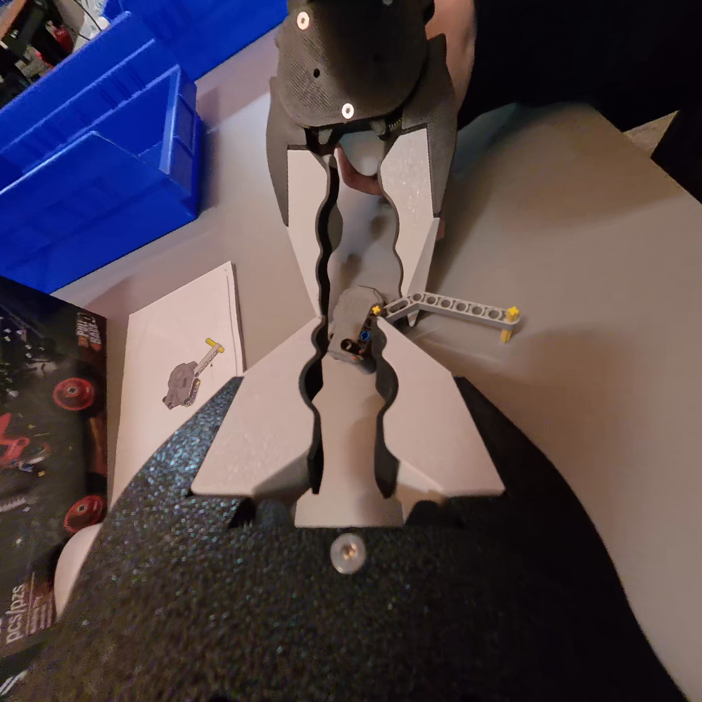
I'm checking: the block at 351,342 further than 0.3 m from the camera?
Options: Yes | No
No
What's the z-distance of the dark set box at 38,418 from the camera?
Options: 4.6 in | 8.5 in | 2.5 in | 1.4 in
8.5 in
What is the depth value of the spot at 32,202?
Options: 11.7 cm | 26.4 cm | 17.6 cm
26.4 cm
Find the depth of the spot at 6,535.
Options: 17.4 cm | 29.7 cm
17.4 cm
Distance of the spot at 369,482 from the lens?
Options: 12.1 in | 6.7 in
6.7 in
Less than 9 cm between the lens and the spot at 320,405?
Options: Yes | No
No
